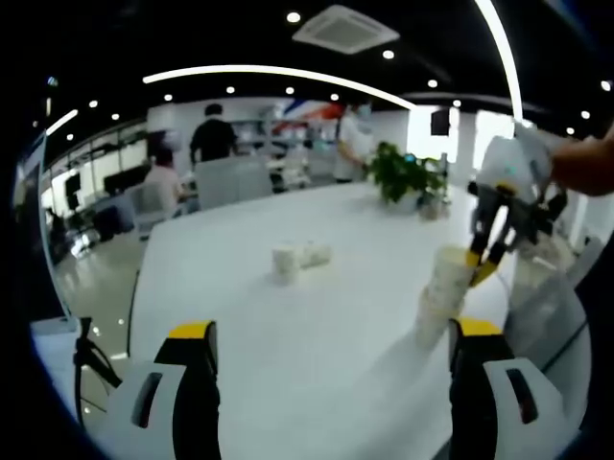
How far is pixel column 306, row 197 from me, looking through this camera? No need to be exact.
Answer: around 4 feet
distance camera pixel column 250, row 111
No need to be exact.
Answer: around 14 feet
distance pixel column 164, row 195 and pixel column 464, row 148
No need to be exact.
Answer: around 21 feet
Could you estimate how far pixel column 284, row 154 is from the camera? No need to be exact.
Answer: around 17 feet
